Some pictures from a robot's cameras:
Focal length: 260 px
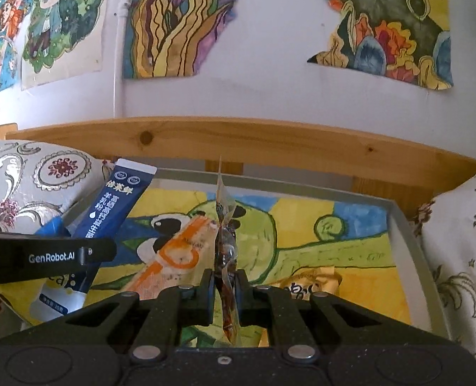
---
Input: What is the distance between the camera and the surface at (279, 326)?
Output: roughly 0.066m
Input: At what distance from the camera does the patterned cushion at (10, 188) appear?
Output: roughly 0.220m
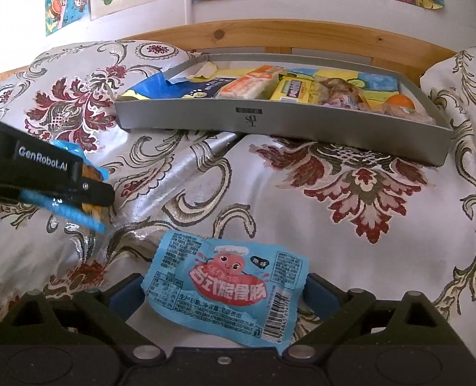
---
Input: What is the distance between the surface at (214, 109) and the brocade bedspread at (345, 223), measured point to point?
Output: roughly 0.151m
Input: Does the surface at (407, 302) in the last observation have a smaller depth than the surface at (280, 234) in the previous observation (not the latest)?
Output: yes
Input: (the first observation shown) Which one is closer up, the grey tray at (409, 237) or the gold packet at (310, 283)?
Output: the gold packet
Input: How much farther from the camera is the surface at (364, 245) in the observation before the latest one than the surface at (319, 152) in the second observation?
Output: 0.044m
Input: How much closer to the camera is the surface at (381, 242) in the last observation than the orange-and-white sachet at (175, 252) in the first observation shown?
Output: 0.053m
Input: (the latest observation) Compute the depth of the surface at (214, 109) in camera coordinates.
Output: roughly 0.235m
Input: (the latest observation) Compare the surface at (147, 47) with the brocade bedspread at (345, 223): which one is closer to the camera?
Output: the brocade bedspread at (345, 223)
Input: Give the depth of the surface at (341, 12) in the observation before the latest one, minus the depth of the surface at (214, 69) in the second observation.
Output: -0.141m
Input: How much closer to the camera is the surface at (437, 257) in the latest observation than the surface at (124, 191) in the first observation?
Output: 0.093m
